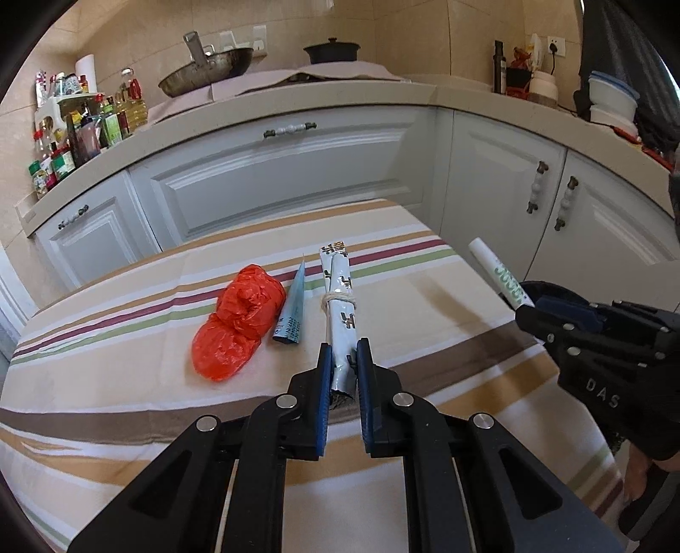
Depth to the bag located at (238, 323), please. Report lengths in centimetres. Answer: 16.4 centimetres
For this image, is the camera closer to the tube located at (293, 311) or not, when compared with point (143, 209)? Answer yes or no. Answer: yes
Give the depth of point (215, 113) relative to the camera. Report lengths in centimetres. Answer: 40.0 centimetres
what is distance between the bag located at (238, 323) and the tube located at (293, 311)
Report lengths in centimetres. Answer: 4.4 centimetres
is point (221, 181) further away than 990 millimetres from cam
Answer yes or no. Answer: no
